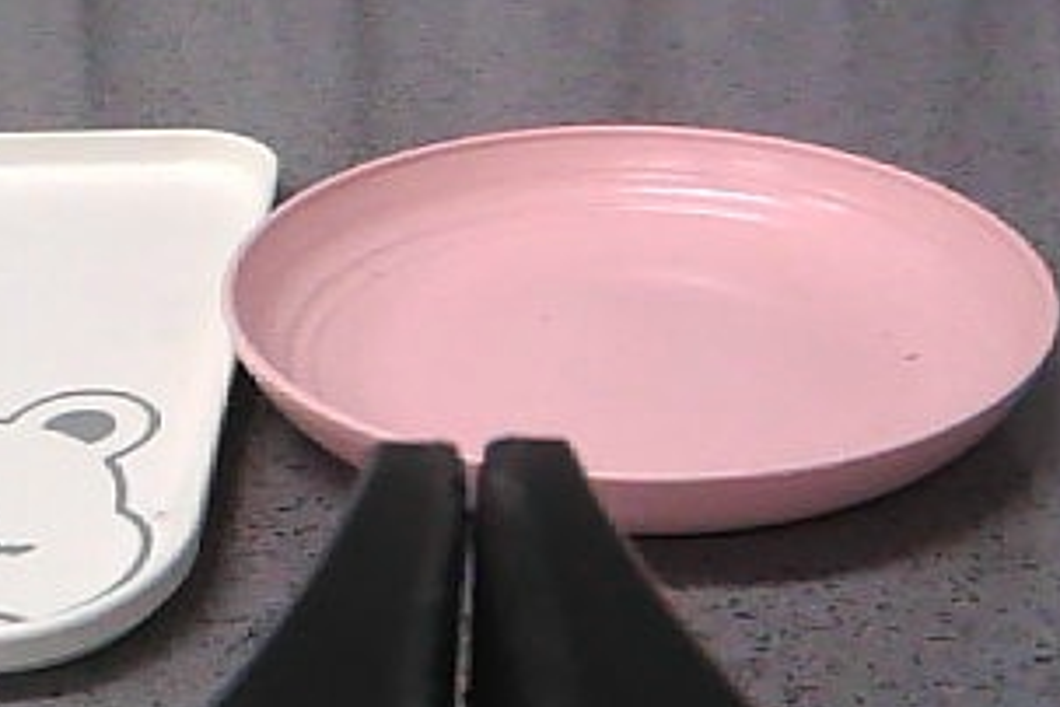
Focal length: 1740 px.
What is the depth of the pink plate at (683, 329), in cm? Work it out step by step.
Physical size ≈ 18.7 cm
Edges: (236, 329), (1054, 329)
Size in pixels = 1054 − 236 = 818 px
Depth = focal length × physical size / size in pixels = 1740 × 18.7 / 818 = 39.8 cm
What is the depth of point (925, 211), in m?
0.459
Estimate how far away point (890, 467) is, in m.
0.346
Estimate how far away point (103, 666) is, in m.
0.325
